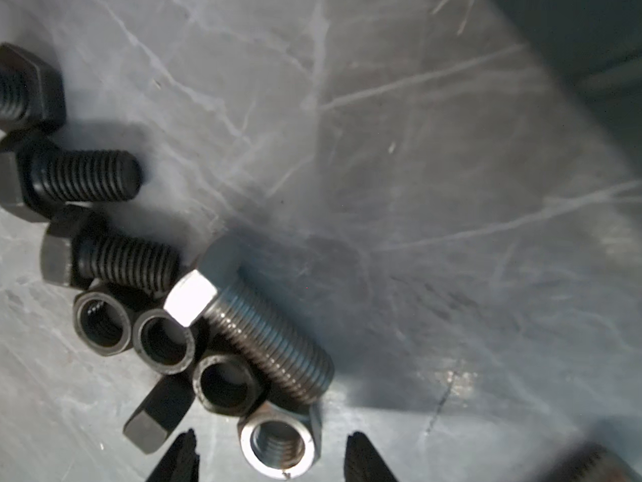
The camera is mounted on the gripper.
<question>How far is the point at (627, 221) from where the picture was taken in centimetres?</question>
<answer>9.5</answer>
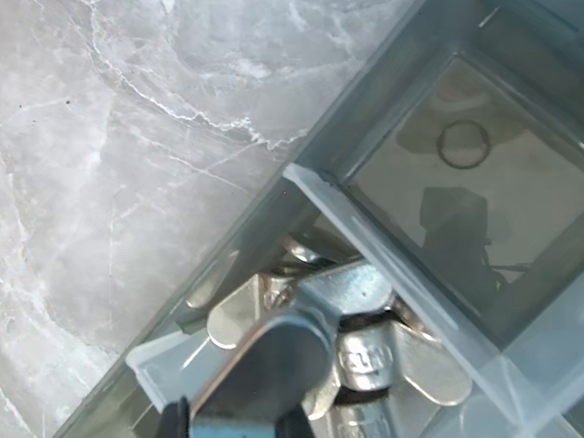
<question>How far is the point at (329, 275) from where the picture was taken in centimetres?</question>
<answer>14.7</answer>
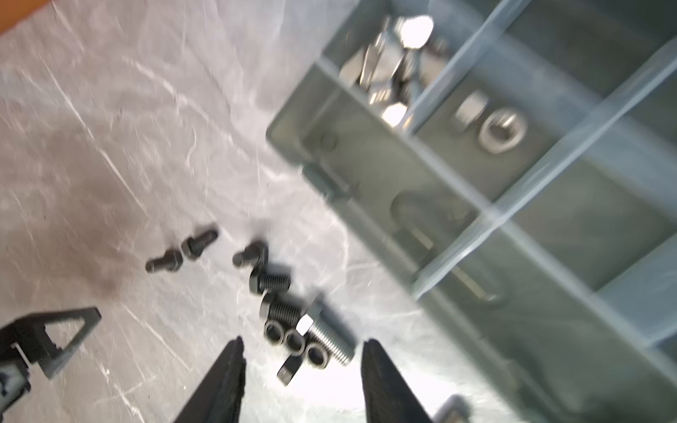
<question>How far is the point at (6, 399) from where the picture was taken in centimetres?</question>
<answer>18.0</answer>
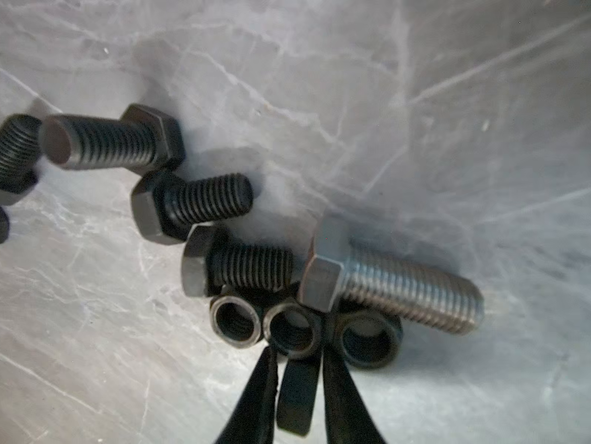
<question>How far is the point at (492, 147) from where the picture was taken in centimetres?</question>
<answer>6.7</answer>
